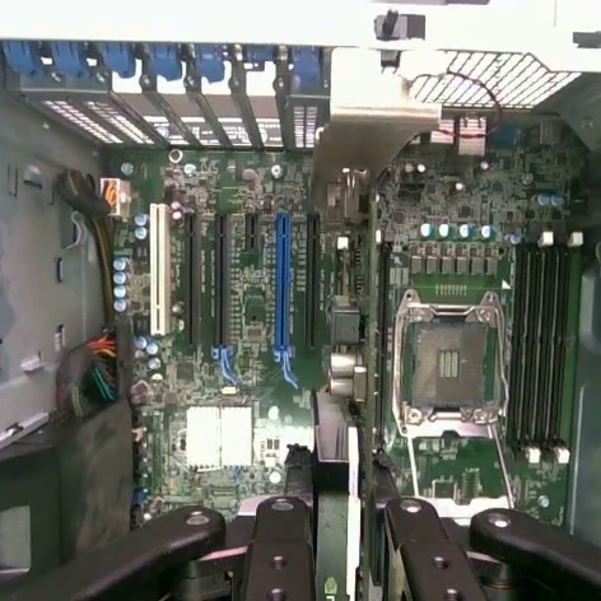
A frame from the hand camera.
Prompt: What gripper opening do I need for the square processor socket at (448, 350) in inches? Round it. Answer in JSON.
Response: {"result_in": 2}

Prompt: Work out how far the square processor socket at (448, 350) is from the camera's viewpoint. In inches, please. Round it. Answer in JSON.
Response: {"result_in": 14}

